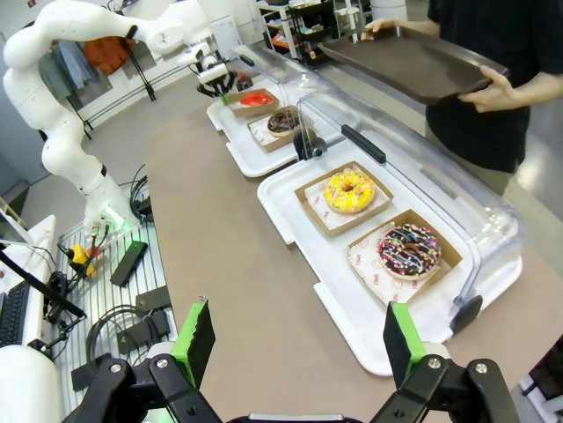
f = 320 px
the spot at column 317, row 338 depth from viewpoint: 0.45 meters
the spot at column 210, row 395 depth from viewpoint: 0.43 meters
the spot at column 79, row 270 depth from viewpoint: 0.83 meters
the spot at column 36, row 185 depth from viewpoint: 3.16 meters
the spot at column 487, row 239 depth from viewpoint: 0.30 meters
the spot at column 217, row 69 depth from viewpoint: 0.77 meters
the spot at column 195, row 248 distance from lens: 0.63 meters
